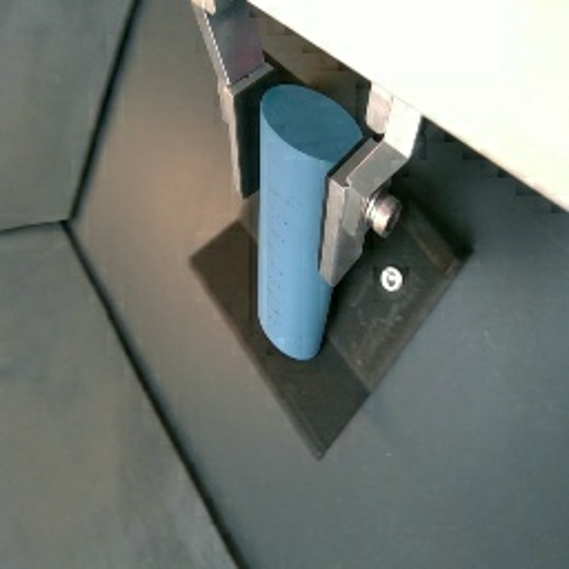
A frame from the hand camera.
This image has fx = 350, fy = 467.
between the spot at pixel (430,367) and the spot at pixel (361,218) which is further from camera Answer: The spot at pixel (430,367)
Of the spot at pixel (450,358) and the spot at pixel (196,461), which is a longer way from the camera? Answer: The spot at pixel (196,461)
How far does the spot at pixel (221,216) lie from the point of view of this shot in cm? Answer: 25.1 cm
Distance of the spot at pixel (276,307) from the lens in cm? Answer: 16.8 cm
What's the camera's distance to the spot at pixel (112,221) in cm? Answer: 32.1 cm
